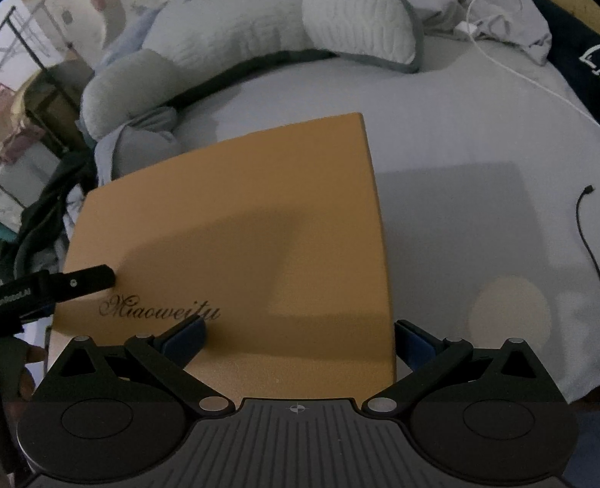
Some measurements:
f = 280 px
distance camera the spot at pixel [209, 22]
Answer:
445 mm
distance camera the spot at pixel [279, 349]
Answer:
121 mm
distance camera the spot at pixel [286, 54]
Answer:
533 mm
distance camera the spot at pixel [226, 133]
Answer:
504 mm
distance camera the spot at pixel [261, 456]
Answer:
41 mm
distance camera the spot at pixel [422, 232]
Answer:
298 mm
